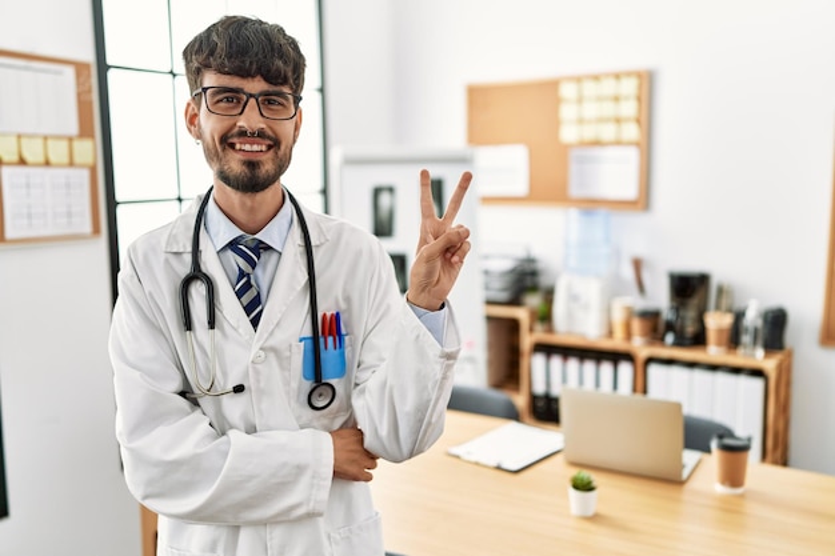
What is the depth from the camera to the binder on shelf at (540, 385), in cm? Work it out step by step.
Opposite edges: (539, 350), (539, 419)
Physical size across the line of sight ≈ 35.6 cm
Apparent size = 419 - 350 = 69 px
Focal length ≈ 770 px
Distance from the camera = focal length * physical size / apparent size = 770 * 35.6 / 69 = 397.3 cm
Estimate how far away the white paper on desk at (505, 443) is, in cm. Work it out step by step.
Opposite edges: (447, 452), (563, 439)
Physical size across the line of sight ≈ 36.7 cm
Apparent size = sqrt((563 - 447)^2 + (452 - 439)^2) = 117 px
Distance from the camera = focal length * physical size / apparent size = 770 * 36.7 / 117 = 241.5 cm
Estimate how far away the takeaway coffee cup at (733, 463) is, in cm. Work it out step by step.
Opposite edges: (730, 434), (730, 493)
Physical size across the line of sight ≈ 15.6 cm
Apparent size = 493 - 434 = 59 px
Distance from the camera = focal length * physical size / apparent size = 770 * 15.6 / 59 = 203.6 cm
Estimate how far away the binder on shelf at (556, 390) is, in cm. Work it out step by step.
Opposite edges: (556, 353), (555, 421)
Physical size across the line of sight ≈ 34.6 cm
Apparent size = sqrt((556 - 555)^2 + (421 - 353)^2) = 68 px
Distance from the camera = focal length * physical size / apparent size = 770 * 34.6 / 68 = 391.8 cm
